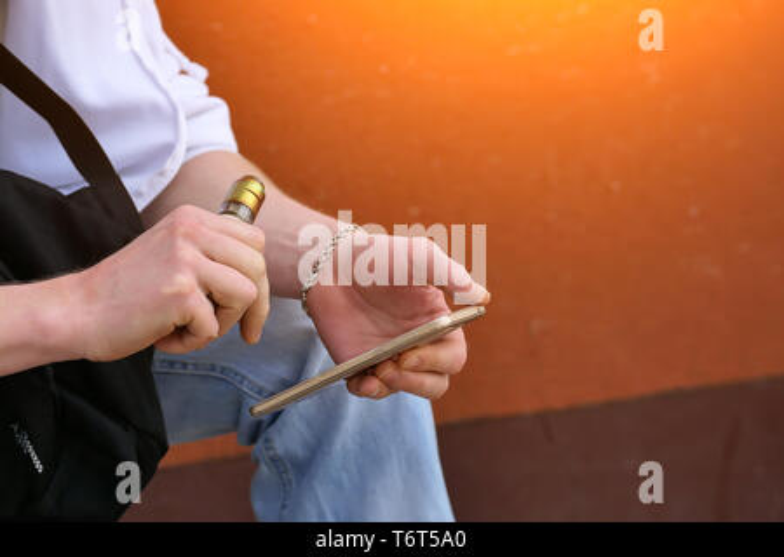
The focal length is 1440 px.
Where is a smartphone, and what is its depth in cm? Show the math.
Position in the image: (370, 359)
Endpoints: (251, 413), (483, 307)
Size in the image = √((483 − 251)² + (413 − 307)²) = 255 px
True size ≈ 14.3 cm
Distance from the camera = focal length × true size / size in the image = 1440 × 14.3 / 255 = 80.8 cm
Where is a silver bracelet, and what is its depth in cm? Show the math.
Position in the image: (321, 263)
Endpoints: (302, 307), (349, 225)
Size in the image = √((349 − 302)² + (307 − 225)²) = 95 px
True size ≈ 5.9 cm
Distance from the camera = focal length × true size / size in the image = 1440 × 5.9 / 95 = 89.4 cm
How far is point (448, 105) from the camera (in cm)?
121.1
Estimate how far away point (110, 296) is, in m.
0.741
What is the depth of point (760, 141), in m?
1.274
